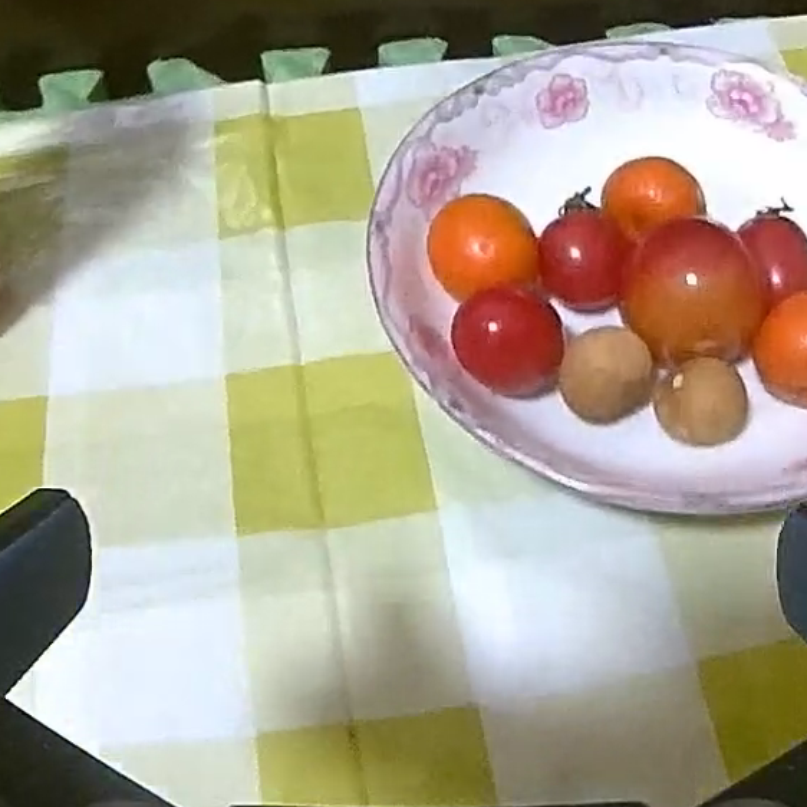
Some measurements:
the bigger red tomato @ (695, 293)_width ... 3.8 centimetres
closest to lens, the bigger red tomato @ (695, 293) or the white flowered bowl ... the bigger red tomato
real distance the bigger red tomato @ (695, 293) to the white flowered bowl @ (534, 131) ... 9.8 centimetres
